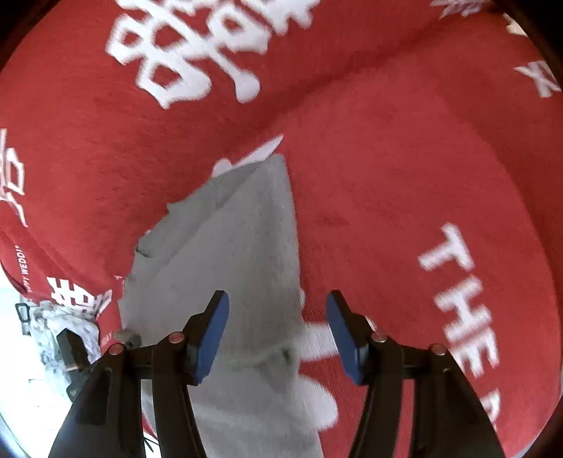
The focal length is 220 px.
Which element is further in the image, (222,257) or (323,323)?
(222,257)

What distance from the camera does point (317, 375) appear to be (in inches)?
5.11

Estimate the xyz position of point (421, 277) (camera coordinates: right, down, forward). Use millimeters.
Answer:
(91, 25, 112)

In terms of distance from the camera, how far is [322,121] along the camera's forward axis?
0.181 m

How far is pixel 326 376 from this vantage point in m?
0.127

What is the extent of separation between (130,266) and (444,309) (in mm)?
530

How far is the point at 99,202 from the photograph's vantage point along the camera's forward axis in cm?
22.9

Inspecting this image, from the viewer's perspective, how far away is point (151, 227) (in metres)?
0.322

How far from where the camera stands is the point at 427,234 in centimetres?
11.6

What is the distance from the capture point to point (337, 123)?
0.172 m

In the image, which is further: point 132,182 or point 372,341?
point 132,182

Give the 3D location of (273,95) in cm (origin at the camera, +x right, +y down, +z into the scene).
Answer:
(-0.4, -14.7, 18.8)

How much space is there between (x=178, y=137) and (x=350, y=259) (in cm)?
21.0

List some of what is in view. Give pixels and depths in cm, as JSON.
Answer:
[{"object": "sweater", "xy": [239, 253], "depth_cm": 17.8}]

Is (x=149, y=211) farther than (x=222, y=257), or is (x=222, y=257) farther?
(x=149, y=211)

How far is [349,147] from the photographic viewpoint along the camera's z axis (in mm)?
161

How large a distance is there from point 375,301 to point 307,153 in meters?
0.136

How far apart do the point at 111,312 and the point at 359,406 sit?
71.8cm
